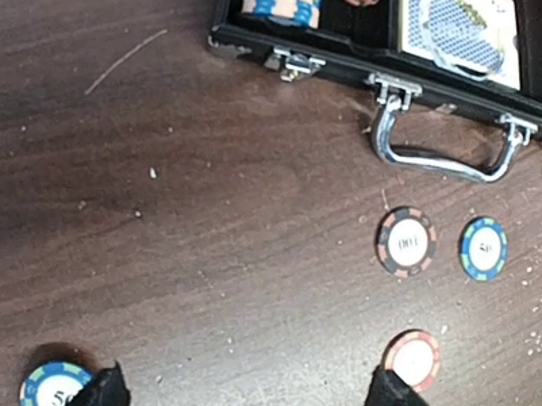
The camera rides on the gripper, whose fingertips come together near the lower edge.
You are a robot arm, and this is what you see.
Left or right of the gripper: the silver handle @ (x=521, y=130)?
Right.

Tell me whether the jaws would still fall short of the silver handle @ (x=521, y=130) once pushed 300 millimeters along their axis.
No.

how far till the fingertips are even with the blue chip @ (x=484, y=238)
About 15.4 centimeters.

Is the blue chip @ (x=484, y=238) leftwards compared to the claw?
No.

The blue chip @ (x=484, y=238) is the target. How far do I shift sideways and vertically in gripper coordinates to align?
15.1 centimeters to the right and 6.7 centimeters down.

